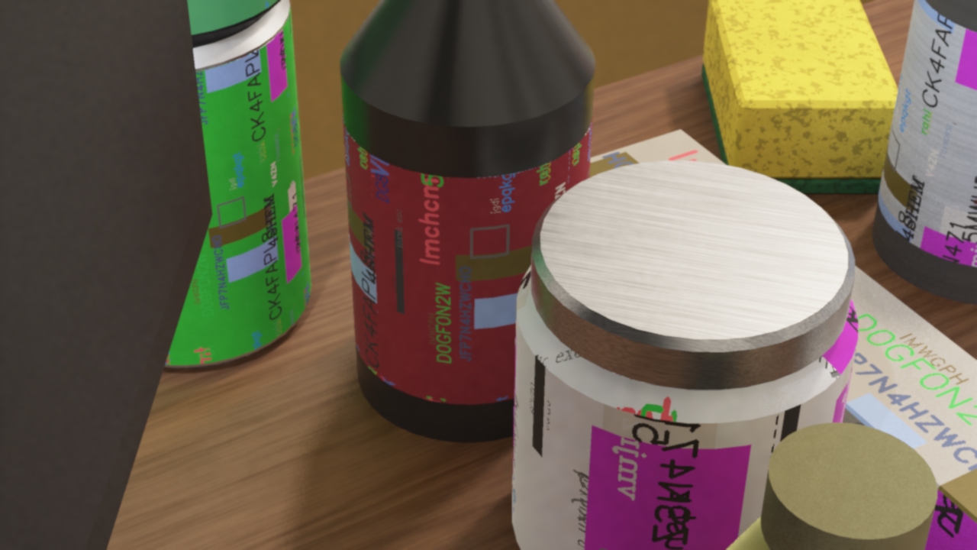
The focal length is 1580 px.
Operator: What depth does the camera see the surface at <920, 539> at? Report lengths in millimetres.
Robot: ~279 mm
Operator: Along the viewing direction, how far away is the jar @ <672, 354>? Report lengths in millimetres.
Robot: ~350 mm
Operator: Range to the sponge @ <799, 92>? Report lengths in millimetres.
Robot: ~552 mm
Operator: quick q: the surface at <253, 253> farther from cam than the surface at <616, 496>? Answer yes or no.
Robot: yes
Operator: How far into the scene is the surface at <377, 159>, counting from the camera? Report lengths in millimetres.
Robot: ~416 mm
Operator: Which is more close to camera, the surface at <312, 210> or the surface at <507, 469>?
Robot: the surface at <507, 469>
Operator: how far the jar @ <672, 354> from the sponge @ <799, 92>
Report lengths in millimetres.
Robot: ~228 mm
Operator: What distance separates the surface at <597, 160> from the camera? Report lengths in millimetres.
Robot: ~517 mm
